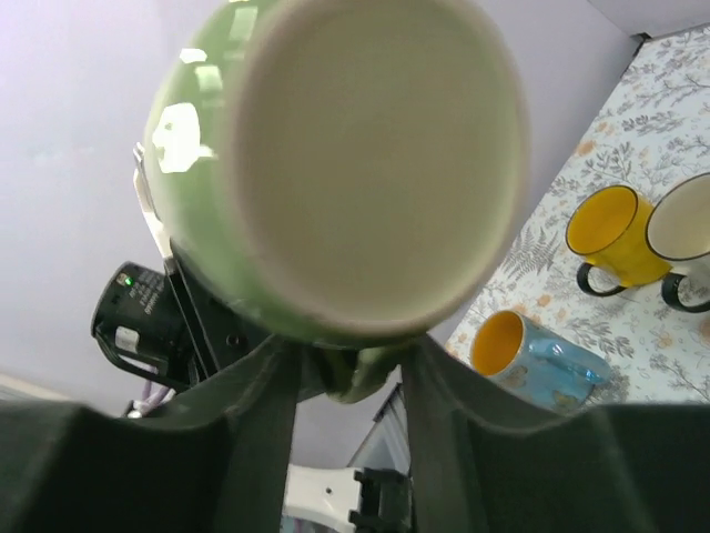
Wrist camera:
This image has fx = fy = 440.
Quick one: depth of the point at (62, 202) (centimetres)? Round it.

I'd estimate 66 centimetres.

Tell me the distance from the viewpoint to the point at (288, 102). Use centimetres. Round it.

Around 9 centimetres.

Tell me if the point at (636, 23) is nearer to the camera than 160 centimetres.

Yes

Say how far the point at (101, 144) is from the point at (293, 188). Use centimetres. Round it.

Around 69 centimetres.

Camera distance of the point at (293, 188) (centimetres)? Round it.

Looks like 9 centimetres.

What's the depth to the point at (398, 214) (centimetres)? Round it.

I'd say 10 centimetres.

